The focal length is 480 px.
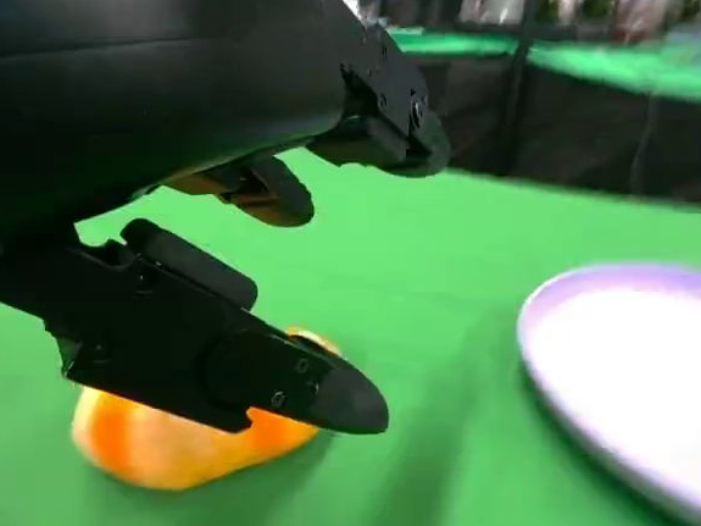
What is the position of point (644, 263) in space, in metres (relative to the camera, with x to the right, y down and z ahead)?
(0.221, 0.000, 0.356)

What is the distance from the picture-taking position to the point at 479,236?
38.7cm

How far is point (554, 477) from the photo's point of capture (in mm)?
187

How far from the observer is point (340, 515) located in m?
0.171

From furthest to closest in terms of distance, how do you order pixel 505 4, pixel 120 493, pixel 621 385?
pixel 505 4 > pixel 621 385 > pixel 120 493

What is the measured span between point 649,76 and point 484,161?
30.1 centimetres

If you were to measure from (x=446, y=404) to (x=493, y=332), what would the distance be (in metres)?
0.067

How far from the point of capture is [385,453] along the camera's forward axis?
0.196 metres

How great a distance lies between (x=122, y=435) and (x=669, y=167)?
949 millimetres

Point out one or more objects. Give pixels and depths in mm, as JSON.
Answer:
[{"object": "bread", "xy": [163, 442], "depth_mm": 167}]

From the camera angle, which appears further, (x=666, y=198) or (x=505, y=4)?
(x=505, y=4)

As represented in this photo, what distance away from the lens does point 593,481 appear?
7.30 inches

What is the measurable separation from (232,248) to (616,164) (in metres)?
0.758

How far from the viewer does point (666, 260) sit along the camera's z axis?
36.0 centimetres

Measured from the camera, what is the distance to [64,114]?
0.183 ft

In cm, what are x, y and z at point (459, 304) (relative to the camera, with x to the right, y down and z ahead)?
(6.7, 2.6, 29.7)

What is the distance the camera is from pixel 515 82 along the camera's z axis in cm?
80.8

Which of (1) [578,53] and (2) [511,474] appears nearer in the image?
(2) [511,474]
